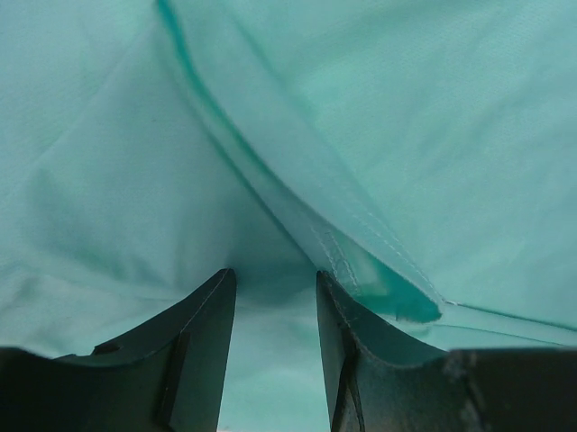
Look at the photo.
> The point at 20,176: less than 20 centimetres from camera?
Yes
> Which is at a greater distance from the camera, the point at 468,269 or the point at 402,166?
The point at 468,269
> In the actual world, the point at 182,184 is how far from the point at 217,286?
4.6 centimetres
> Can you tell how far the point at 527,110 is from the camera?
15.0 centimetres
